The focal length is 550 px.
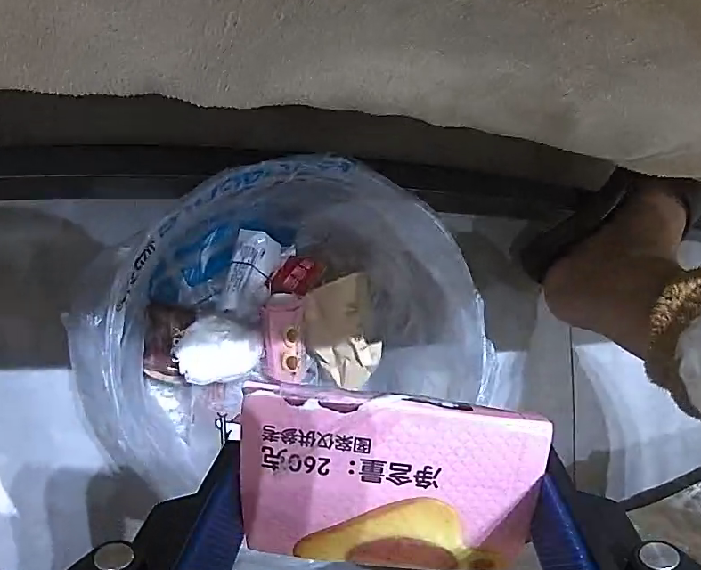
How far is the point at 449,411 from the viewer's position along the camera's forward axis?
0.099 m

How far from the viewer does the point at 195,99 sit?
0.162 m

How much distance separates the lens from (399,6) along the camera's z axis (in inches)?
4.66

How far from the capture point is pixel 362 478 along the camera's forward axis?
0.333ft

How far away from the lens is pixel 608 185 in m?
0.445

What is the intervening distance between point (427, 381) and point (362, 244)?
11.5cm

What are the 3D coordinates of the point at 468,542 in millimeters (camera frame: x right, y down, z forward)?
(23, 52, 102)

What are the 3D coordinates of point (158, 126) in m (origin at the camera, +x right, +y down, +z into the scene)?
(-0.136, -0.112, 0.361)

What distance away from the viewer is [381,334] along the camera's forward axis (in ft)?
1.509

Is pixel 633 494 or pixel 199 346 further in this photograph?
pixel 633 494

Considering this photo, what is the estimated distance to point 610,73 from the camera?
14.6 cm

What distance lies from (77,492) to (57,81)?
0.383 meters

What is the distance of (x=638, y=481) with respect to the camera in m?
0.616

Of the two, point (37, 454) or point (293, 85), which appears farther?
point (37, 454)

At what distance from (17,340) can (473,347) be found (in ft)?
1.198

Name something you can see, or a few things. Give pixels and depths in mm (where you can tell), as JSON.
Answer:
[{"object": "clear liner", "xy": [120, 301]}, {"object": "pink carton", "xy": [387, 479], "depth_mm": 101}]

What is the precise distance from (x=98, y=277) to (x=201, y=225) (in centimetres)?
10.7

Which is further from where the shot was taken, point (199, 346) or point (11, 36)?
point (199, 346)
